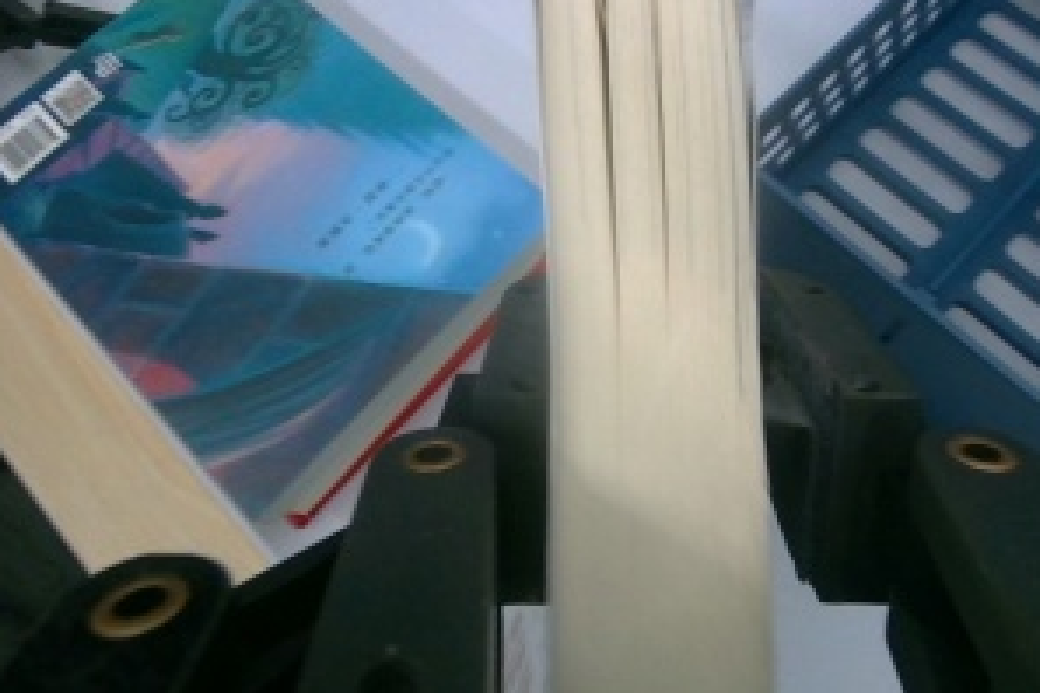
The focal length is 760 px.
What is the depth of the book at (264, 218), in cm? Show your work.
True span ≈ 16.8 cm
Edges: (110, 351), (419, 87)
Apparent span = √((419 - 110)² + (351 - 87)²) = 406 px
Depth = focal length × true span / apparent span = 760 × 16.8 / 406 = 31.4 cm
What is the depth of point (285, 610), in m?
0.063
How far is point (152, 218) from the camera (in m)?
0.328
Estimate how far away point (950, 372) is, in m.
0.258
